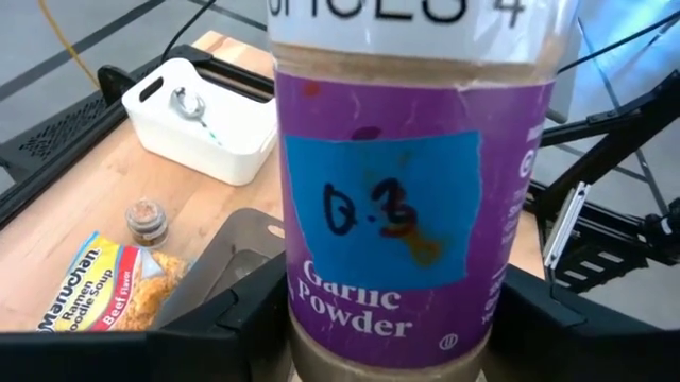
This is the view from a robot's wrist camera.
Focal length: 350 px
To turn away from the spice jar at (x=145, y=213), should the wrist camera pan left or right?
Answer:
right
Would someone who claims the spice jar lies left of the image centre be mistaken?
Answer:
no
